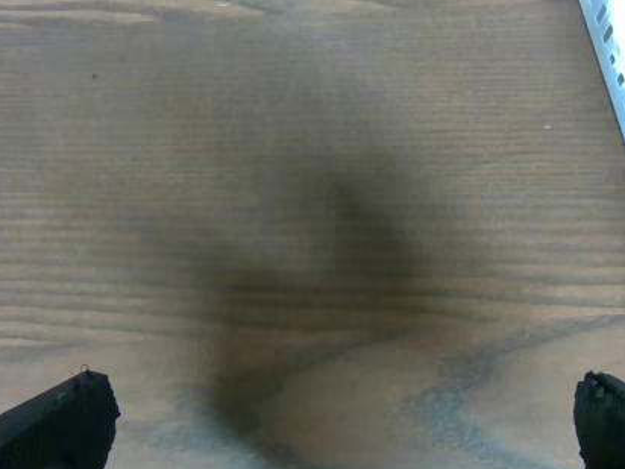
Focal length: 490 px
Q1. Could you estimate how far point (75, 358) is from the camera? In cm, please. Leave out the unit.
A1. 22.6

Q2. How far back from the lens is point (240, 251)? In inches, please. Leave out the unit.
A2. 9.3

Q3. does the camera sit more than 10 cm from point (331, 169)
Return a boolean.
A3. true

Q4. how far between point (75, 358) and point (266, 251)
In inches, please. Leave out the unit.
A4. 3.8

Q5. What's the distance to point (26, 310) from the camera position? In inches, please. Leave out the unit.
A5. 9.2

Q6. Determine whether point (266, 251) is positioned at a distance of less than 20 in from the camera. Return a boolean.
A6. true

